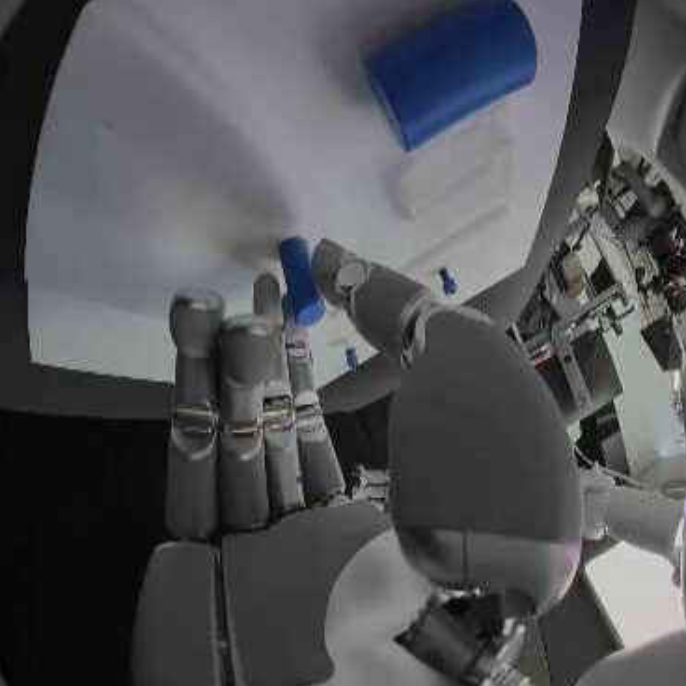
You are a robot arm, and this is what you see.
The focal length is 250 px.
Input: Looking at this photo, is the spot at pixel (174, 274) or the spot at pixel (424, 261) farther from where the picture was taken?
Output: The spot at pixel (424, 261), by depth.
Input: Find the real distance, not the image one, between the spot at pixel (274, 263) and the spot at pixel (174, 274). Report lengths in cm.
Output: Straight line: 6.4 centimetres.
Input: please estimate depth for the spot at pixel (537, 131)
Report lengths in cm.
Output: Close to 11.4 centimetres.
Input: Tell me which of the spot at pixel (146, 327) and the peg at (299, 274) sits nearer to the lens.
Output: It's the peg at (299, 274).
